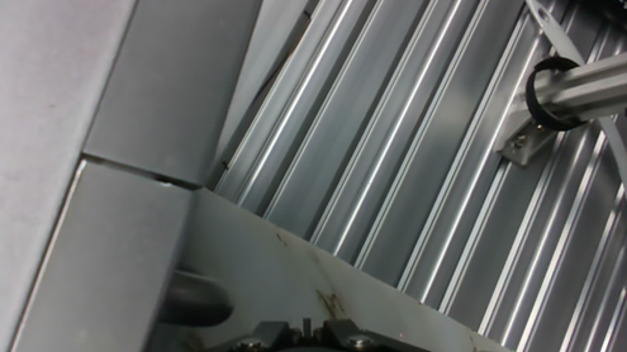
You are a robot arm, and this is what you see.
closest to lens, the spot at pixel column 608, row 275 or the spot at pixel column 203, row 342 - The spot at pixel column 203, row 342
closest to lens, the spot at pixel column 490, row 37 or the spot at pixel column 275, row 191 - The spot at pixel column 275, row 191
closest to lens, the spot at pixel column 36, row 266 or the spot at pixel column 357, row 146 - The spot at pixel column 36, row 266
measured depth of the spot at pixel column 583, row 213 - 49.5 cm
estimated 3D distance, the spot at pixel column 490, row 37 to the spot at pixel column 203, row 342 - 33.1 cm
true distance the spot at pixel column 608, row 275 to the spot at pixel column 275, row 191 - 30.6 cm
